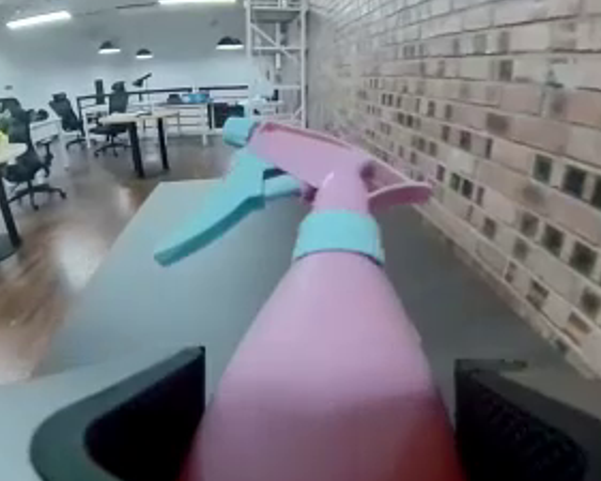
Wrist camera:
In the real scene, pixel column 114, row 298 and pixel column 122, row 142 are separated by 18.7 ft, point to point.
Pixel column 262, row 82 and pixel column 43, row 129 sit about 11.3 ft from each other.
The z-distance from the camera to pixel column 114, row 298 is 1.9 ft.
The distance from the camera to pixel column 35, row 210 comes out to 9.7 ft.
Checking pixel column 155, row 161 against pixel column 262, row 82, the farther from the camera turns out to be pixel column 155, row 161.
From the viewpoint of this photo, pixel column 122, row 142 is 17.0 ft away.
